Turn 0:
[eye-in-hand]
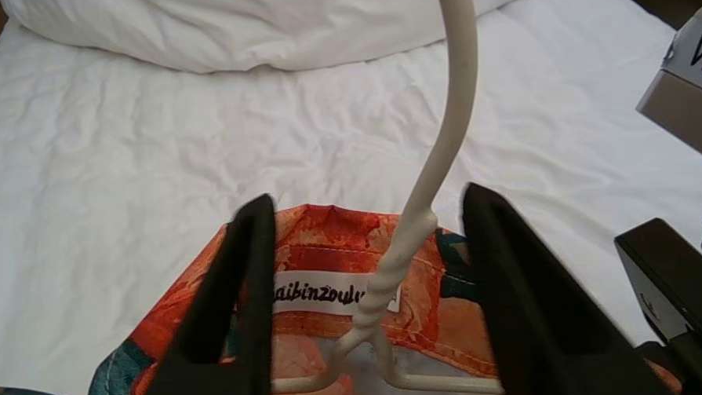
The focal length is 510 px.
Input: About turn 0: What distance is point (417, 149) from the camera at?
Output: Approximately 66.2 centimeters
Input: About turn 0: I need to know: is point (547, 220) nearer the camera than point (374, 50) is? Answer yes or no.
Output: Yes
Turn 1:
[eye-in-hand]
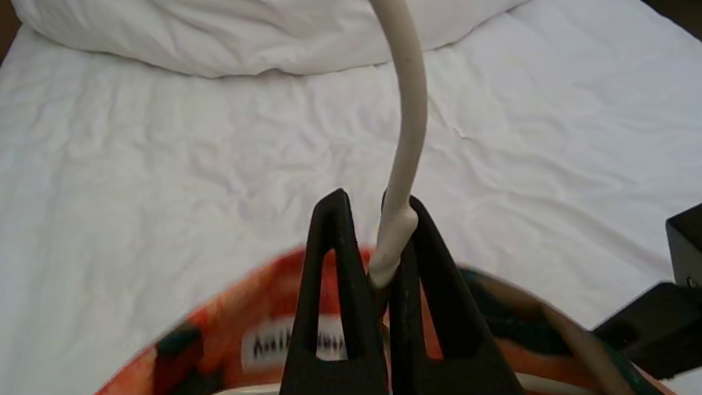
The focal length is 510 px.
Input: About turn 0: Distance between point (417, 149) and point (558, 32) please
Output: Approximately 35.7 centimeters
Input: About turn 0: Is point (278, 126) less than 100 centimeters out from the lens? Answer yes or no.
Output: Yes
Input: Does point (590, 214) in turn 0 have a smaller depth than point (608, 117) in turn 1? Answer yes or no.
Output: Yes
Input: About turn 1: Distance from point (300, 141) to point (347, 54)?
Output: Approximately 19.1 centimeters
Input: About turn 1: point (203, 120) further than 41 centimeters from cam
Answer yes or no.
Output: Yes
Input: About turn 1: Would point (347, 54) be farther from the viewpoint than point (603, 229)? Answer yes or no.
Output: Yes
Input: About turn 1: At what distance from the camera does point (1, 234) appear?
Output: Approximately 62.0 centimeters
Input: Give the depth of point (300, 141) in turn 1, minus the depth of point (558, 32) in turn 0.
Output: -12.7 centimeters
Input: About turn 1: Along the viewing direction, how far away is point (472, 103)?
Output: Approximately 73.1 centimeters
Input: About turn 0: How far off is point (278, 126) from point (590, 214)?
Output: Approximately 41.4 centimeters
